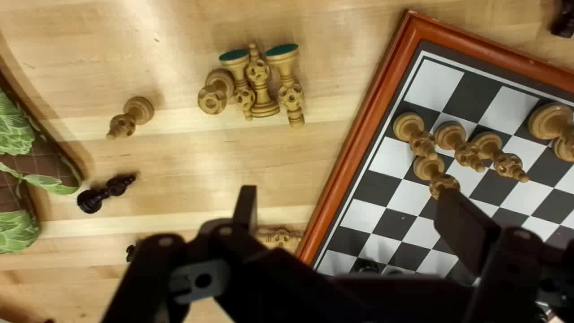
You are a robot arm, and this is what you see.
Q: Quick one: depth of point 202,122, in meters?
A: 0.340 m from the camera.
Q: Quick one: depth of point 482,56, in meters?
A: 0.289 m from the camera.
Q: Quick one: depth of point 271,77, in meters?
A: 0.314 m from the camera.
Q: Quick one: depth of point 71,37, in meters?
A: 0.303 m from the camera.
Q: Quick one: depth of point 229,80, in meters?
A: 0.309 m from the camera.
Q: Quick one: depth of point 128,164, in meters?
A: 0.367 m from the camera.
